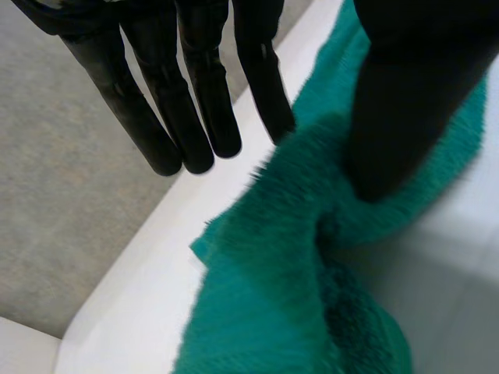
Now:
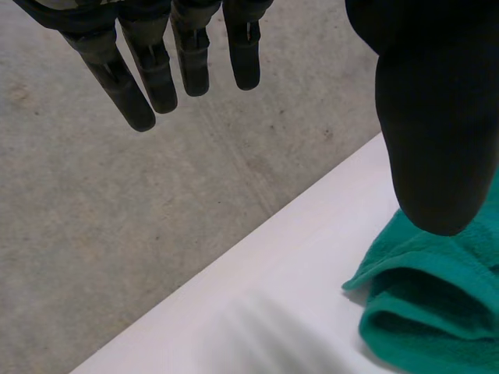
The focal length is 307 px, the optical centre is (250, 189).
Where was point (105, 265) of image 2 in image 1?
[95, 184]
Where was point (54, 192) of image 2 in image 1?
[16, 127]
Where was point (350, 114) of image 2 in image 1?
out of view
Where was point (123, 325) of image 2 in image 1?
[132, 232]
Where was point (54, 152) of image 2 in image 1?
out of view
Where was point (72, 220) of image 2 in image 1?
[46, 150]
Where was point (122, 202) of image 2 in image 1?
[87, 122]
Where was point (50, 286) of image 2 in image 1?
[52, 214]
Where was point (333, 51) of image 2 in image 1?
out of view
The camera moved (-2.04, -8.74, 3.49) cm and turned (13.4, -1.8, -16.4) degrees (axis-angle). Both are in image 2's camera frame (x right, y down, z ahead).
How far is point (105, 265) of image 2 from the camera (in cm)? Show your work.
Same point in image 1: (95, 184)
Lens distortion: small
Without the rotation = (95, 184) rotated by (-13.4, 1.8, 16.4) degrees = (103, 213)
Parallax in y = 213 - 265 = -52 px
Pixels from centre = 213 - 189 = 24 px
Depth = (focal length * move down - pixels from centre * move ahead) / parallax = (307 * (-8.74) - 24 * 3.49) / (-52) = (-2683.18 - 83.76) / (-52) = -2766.94 / (-52) = 53.2 cm
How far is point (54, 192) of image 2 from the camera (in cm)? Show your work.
Same point in image 1: (16, 127)
Lens distortion: small
Without the rotation = (16, 127) rotated by (-13.4, 1.8, 16.4) degrees = (55, 141)
Parallax in y = 141 - 192 = -51 px
Pixels from centre = 141 - 189 = -48 px
Depth = (focal length * move down - pixels from centre * move ahead) / parallax = (307 * (-8.74) - (-48) * 3.49) / (-51) = (-2683.18 - (-167.52)) / (-51) = -2515.66 / (-51) = 49.3 cm
